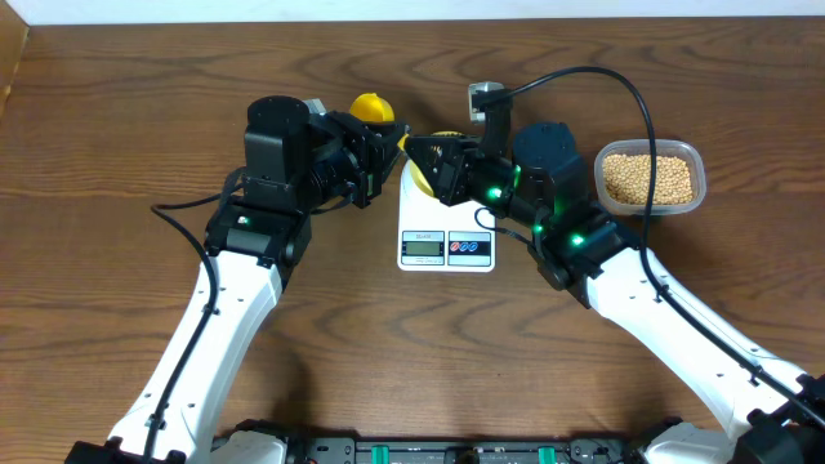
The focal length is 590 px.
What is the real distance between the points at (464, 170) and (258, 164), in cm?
21.7
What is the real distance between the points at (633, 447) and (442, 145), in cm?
42.2
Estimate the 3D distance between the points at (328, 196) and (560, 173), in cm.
24.5
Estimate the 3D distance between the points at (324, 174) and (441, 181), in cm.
13.0
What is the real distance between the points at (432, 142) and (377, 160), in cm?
7.0
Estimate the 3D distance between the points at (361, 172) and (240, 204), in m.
0.137
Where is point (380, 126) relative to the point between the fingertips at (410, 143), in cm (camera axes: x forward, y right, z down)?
-1.5, -3.5, -1.8
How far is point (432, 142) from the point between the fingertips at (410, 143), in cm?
4.5
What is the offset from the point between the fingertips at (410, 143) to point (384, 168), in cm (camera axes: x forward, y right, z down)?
-3.7, -2.9, 3.3
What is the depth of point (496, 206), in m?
0.631
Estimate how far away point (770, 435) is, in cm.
40.1
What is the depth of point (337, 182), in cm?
62.3
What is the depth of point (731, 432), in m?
0.447
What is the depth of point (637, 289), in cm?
51.0
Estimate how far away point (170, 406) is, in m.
0.430
